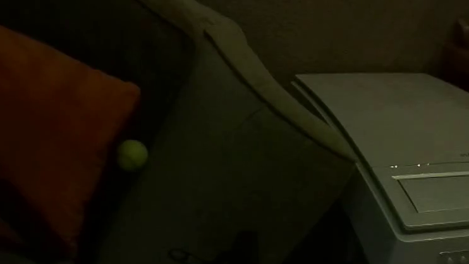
For my lab report, what is the width of the yellow-green ball? Report lengths in metres.
0.057

Report the depth value at the yellow-green ball. Report lengths in metres.
0.899

Depth comparison between the orange cushion and the white boxy appliance: which is farther?
white boxy appliance

